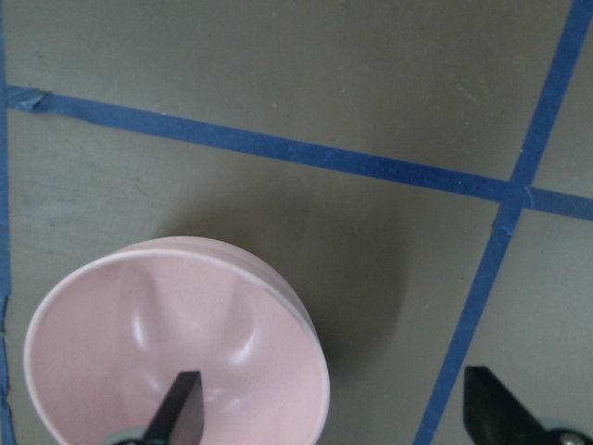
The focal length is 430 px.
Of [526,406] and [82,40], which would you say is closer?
[82,40]

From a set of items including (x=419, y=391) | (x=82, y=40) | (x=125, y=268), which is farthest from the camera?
(x=419, y=391)

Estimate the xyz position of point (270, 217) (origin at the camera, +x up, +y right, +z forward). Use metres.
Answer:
(0.003, -0.013, 0.199)

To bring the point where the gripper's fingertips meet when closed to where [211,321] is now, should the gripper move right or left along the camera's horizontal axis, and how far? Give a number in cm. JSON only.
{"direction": "left", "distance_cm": 5.5}

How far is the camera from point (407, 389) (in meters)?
0.229

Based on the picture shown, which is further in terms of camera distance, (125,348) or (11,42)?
(125,348)

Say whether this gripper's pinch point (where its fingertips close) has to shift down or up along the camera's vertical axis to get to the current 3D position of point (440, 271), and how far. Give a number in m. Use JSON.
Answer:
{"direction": "up", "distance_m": 0.035}

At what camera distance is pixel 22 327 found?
22.7 cm

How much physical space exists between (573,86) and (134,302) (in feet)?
0.721

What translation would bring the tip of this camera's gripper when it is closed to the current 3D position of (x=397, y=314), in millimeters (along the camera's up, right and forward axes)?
(13, 38, 53)

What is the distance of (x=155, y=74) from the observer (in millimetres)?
179

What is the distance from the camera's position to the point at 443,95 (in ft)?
0.581

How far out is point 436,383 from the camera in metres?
0.227

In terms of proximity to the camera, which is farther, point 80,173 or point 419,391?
point 419,391

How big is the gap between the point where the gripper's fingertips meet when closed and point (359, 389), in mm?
80

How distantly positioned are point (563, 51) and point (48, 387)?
249 millimetres

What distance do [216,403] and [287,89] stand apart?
0.515ft

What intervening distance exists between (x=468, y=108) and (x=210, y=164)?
0.369 feet

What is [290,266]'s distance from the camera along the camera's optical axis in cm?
20.7

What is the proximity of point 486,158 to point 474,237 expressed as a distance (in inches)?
1.44

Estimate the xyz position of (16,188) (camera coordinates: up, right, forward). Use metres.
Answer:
(0.016, -0.131, 0.199)

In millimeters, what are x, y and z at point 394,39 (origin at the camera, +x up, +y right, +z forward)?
(73, 38, 171)

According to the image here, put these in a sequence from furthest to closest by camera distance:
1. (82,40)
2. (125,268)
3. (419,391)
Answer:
(419,391), (125,268), (82,40)

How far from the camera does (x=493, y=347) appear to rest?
21.8 centimetres

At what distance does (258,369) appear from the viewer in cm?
21.2

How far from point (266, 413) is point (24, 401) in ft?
0.489

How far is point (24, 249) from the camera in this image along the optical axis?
0.689 ft
